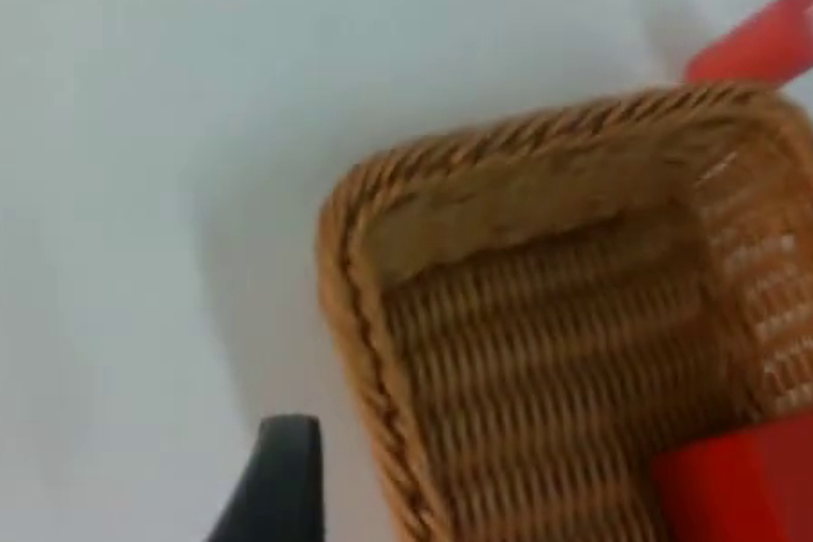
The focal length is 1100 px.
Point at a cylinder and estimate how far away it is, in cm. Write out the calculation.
Position in the image: (765, 44)
Opposite edges: (747, 18), (789, 81)
Size in the image = √((789 - 747)² + (81 - 18)²) = 76 px
Actual size ≈ 3.1 cm
Distance from the camera = focal length · actual size / size in the image = 1100 · 3.1 / 76 = 44.9 cm
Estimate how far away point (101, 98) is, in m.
0.401
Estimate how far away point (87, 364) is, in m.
0.369
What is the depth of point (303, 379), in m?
0.384
